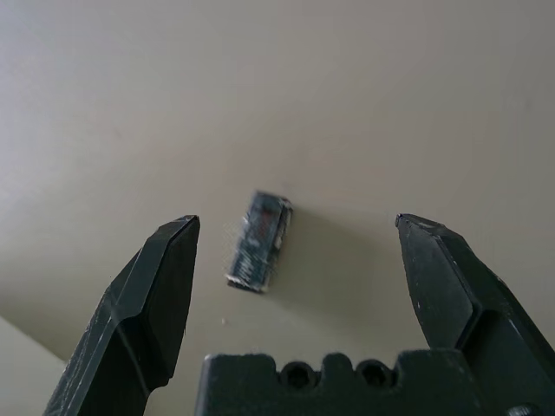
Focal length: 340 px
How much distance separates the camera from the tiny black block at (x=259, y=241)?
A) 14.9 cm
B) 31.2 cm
A)
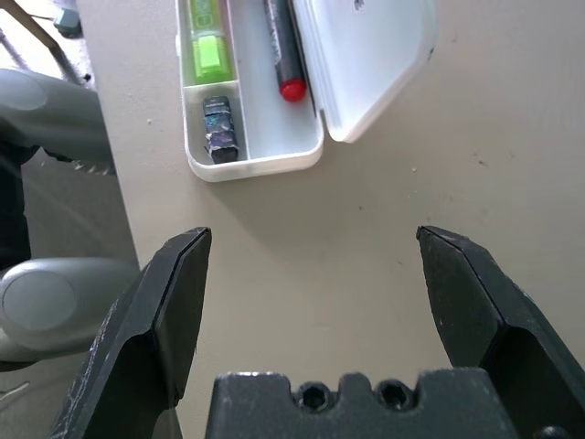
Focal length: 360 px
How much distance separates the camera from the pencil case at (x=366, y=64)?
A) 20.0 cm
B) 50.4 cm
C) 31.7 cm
A)
